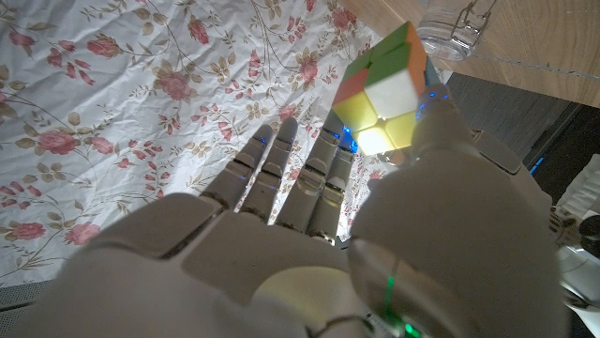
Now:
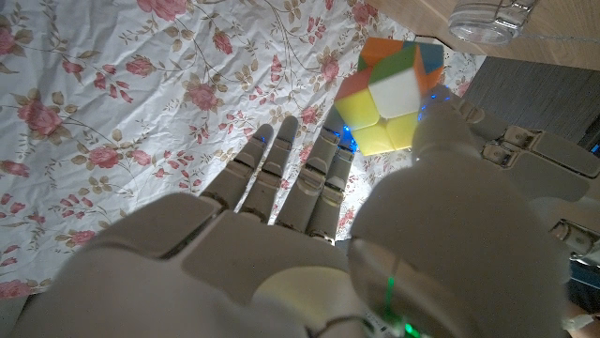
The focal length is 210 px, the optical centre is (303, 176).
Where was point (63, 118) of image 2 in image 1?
[7, 95]
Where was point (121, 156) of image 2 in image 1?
[78, 142]
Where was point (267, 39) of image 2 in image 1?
[246, 33]
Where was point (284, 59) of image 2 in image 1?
[263, 55]
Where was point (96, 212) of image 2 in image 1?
[44, 203]
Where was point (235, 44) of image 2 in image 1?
[212, 35]
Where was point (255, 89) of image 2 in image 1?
[232, 83]
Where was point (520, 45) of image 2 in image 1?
[479, 65]
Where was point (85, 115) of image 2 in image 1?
[35, 94]
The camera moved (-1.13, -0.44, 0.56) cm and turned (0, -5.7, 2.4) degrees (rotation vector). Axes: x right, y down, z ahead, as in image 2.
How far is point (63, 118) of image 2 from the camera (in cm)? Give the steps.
Match in image 1: (7, 95)
Lens distortion: small, but non-square pixels can throw off triangulation
Estimated depth ≈ 39.6 cm
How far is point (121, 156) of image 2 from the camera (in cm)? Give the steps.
Match in image 1: (78, 142)
Lens distortion: small
Corrected for the turn = (78, 142) rotated by (0, 5.7, -2.4) degrees = (118, 153)
Parallax in x = 118 - 121 = -3 px, too small to triangulate
Estimated depth ≈ 46.3 cm
